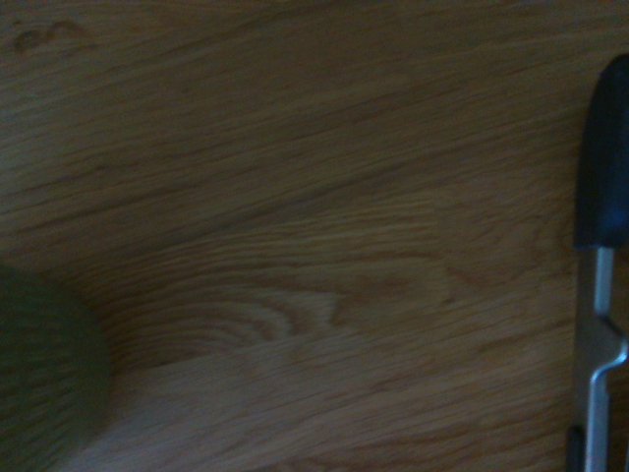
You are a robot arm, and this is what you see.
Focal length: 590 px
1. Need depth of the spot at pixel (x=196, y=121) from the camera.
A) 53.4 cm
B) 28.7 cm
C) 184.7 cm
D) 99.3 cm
B
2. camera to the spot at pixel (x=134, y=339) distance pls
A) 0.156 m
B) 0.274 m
B
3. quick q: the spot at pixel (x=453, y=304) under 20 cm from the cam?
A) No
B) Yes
A
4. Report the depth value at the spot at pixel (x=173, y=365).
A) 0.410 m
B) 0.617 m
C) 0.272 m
C
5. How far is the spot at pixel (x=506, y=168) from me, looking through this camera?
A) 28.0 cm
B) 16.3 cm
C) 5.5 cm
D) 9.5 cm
A
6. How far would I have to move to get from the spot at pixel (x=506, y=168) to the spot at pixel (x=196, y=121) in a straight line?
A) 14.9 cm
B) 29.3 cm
A
